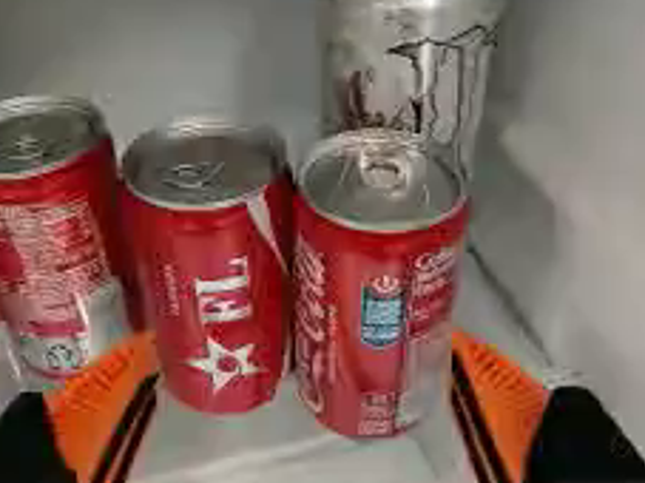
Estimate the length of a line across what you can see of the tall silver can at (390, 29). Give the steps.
True span ~ 6.1 cm
Edges: (320, 15), (493, 50)
Span in the image = sqrt((493 - 320)**2 + (50 - 15)**2) = 177 px
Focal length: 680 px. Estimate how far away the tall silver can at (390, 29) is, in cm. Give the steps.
Depth = focal length * true span / span in the image = 680 * 6.1 / 177 = 23.4 cm
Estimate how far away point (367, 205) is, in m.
0.201
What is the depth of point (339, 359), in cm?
22.7
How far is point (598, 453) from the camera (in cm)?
13.0
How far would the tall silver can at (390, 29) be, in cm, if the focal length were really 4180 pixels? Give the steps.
Depth = focal length * true span / span in the image = 4180 * 6.1 / 177 = 144.1 cm
